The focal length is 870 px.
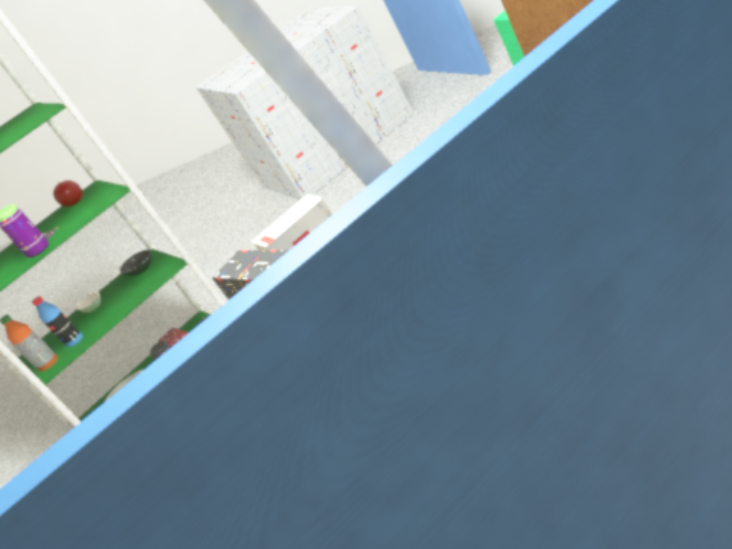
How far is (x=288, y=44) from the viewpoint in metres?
0.908

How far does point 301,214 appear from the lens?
46.58 inches

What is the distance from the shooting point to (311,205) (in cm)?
119.0

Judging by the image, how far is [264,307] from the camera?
428 millimetres

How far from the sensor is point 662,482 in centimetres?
63.4

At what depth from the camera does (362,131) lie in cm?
95.9

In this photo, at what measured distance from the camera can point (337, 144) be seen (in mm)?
953

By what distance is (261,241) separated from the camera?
3.855 feet

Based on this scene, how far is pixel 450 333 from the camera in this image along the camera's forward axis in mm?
492
